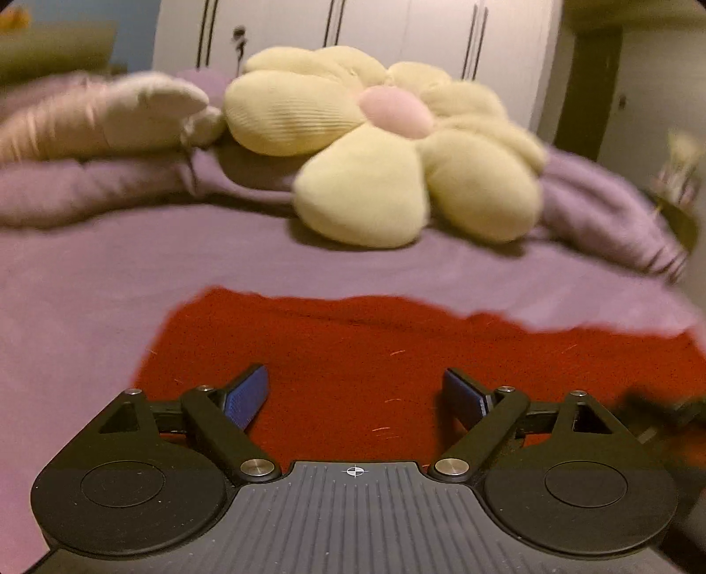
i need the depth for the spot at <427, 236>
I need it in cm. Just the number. 41
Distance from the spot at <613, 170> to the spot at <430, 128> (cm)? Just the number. 266
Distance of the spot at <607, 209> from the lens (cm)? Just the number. 45
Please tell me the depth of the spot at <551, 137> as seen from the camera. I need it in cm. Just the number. 289
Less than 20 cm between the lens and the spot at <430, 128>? No
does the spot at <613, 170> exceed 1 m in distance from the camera Yes
